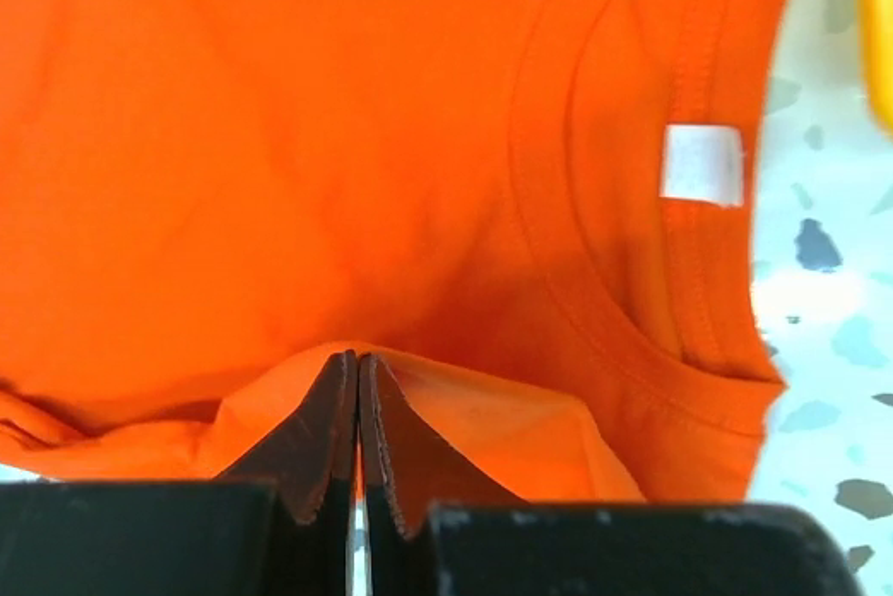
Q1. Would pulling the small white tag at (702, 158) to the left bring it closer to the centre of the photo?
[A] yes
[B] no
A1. [A]

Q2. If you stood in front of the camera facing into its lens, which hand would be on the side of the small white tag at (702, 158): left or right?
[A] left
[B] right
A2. [A]

